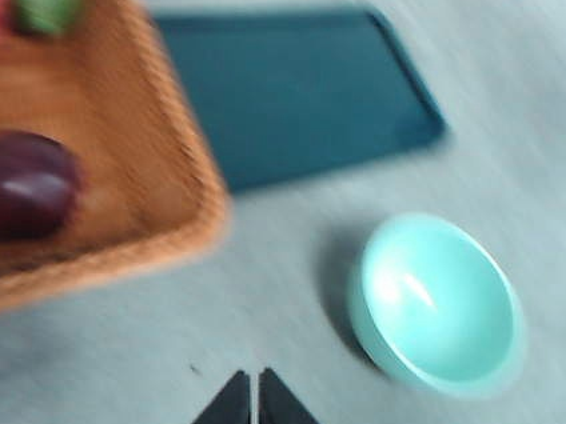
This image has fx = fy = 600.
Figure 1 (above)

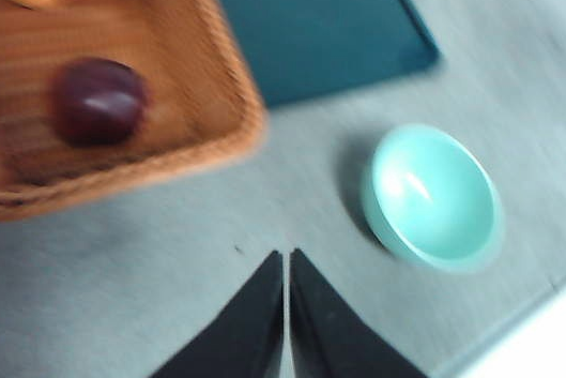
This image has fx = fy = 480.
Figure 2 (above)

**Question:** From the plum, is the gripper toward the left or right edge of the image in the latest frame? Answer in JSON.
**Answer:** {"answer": "right"}

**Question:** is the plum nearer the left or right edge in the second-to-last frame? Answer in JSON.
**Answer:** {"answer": "left"}

